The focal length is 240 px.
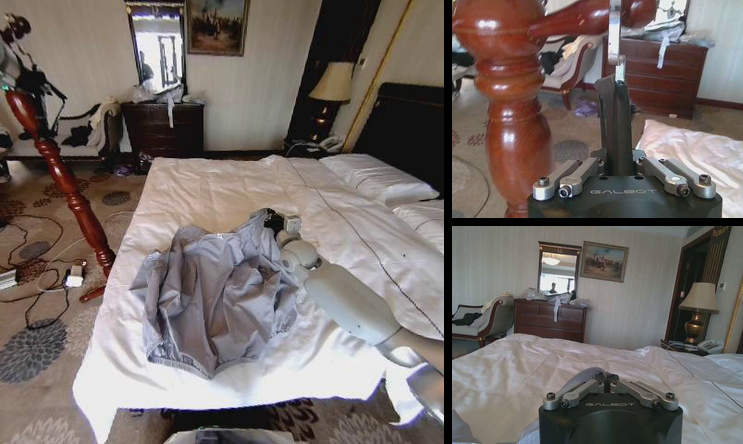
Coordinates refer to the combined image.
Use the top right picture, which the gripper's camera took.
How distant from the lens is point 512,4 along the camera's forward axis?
214 mm

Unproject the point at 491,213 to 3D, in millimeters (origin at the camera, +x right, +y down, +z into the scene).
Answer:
(-702, 692, 1635)

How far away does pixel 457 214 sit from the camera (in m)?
1.613

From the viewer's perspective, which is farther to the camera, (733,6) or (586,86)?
(586,86)

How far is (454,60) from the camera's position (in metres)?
2.784

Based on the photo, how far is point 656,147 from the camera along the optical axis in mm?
1305

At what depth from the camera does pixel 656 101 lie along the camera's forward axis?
2958 mm

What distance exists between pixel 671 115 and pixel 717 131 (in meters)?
0.551

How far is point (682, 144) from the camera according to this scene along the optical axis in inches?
53.69

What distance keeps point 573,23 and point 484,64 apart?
0.358 feet

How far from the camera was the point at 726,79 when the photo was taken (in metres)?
3.138

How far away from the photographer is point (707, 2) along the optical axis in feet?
9.173

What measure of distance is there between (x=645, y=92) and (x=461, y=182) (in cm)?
208.6

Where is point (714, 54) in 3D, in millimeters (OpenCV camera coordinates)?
(1496, -705, 3035)

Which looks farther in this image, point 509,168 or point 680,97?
point 680,97

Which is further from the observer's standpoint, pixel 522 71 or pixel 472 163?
pixel 472 163

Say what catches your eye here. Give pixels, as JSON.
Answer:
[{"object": "black clothes hanger", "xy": [614, 115]}]

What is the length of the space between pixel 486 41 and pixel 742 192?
3.920 feet
